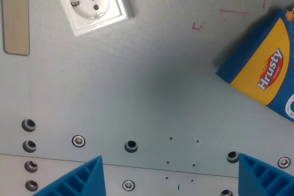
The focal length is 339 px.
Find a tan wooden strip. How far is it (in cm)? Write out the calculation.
Location: (16, 27)
Edge pixels: (2, 28), (28, 27)
Size in the image = sqrt((28 - 2)^2 + (28 - 27)^2) = 26 px
True size ≈ 3.1 cm
Distance from the camera = focal length * true size / size in the image = 339 * 3.1 / 26 = 40.4 cm
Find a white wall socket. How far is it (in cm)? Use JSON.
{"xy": [96, 13], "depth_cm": 35.9}
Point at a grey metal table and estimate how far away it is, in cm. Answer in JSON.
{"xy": [154, 84], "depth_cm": 42.6}
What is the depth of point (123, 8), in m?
0.348
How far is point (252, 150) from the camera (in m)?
0.462
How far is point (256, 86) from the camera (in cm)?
39.2
